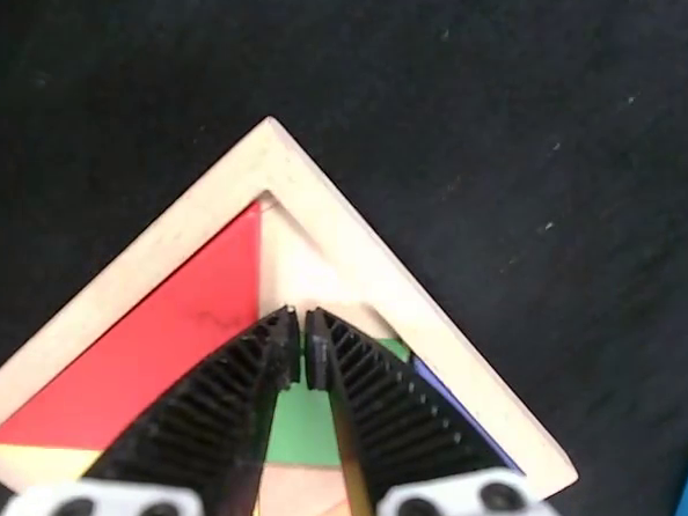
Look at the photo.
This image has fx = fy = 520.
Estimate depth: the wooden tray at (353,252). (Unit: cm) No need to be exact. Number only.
12
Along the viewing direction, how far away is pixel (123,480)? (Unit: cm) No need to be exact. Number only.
8
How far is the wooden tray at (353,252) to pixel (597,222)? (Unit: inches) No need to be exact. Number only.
2
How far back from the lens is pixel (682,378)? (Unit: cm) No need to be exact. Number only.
14
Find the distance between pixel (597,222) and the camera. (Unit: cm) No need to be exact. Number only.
13
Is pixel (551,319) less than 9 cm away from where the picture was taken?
no
